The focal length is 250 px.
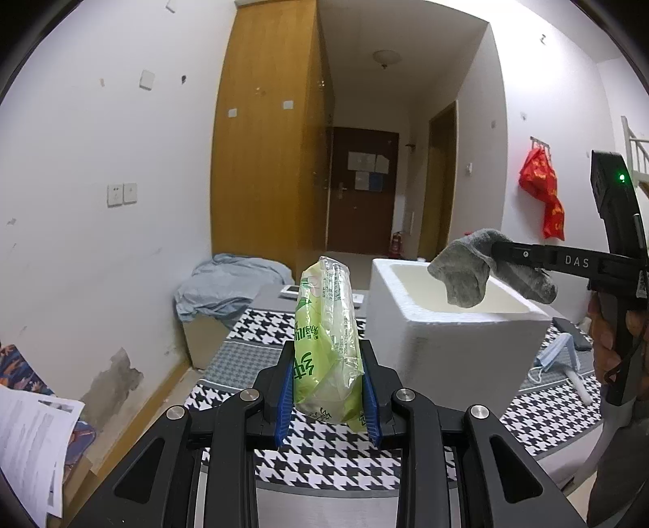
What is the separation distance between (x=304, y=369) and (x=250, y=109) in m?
1.65

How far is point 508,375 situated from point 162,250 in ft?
4.37

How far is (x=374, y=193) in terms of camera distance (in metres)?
3.77

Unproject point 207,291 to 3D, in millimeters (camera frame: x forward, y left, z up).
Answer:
(1178, 607, -42)

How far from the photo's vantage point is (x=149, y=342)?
95.9 centimetres

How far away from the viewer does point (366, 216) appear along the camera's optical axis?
12.795 feet

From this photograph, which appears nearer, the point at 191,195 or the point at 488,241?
the point at 488,241

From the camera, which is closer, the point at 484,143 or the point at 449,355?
the point at 449,355

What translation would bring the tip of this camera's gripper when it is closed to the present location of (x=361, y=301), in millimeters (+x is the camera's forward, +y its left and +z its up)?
(454, -82, -9)

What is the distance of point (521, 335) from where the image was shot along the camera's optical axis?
177 millimetres

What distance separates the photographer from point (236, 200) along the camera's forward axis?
4.755ft

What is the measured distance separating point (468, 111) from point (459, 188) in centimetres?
72.3

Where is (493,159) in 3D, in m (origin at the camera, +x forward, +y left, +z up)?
(1.268, -1.141, 0.840)

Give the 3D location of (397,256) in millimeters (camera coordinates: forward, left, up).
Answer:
(3811, -1121, 419)

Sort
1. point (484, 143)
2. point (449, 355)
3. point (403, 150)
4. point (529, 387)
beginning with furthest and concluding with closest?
1. point (403, 150)
2. point (484, 143)
3. point (529, 387)
4. point (449, 355)

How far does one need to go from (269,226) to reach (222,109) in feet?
2.89

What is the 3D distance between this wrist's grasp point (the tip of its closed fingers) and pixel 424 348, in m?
0.10

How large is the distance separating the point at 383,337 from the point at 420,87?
3.59m

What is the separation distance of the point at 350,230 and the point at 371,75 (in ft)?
8.04

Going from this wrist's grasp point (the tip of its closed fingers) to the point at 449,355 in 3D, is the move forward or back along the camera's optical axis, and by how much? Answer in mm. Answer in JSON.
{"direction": "forward", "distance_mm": 53}

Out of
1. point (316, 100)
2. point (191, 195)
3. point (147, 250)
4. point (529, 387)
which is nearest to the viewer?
point (529, 387)

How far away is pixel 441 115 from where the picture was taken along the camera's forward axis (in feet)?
6.61

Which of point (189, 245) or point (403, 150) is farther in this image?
point (403, 150)

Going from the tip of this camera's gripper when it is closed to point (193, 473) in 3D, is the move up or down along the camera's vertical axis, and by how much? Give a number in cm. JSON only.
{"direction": "down", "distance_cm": 2.6}

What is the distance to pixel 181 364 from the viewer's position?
1.23 m

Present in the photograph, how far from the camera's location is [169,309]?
3.725 feet

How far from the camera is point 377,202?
3.81m
